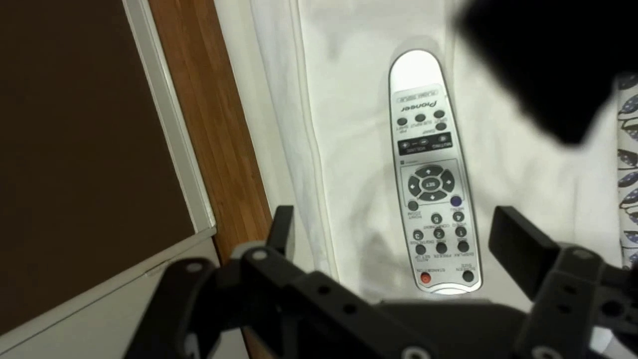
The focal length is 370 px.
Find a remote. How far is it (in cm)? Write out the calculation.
Pixel: (432, 186)
Edges: (411, 50), (450, 293)
Size in the image = sqrt((450 - 411)**2 + (293 - 50)**2) = 246 px
Physical size ~ 17.0 cm
Distance = focal length * physical size / size in the image = 370 * 17.0 / 246 = 25.6 cm
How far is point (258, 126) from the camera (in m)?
0.42
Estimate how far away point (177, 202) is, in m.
1.66
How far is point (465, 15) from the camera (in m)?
0.24
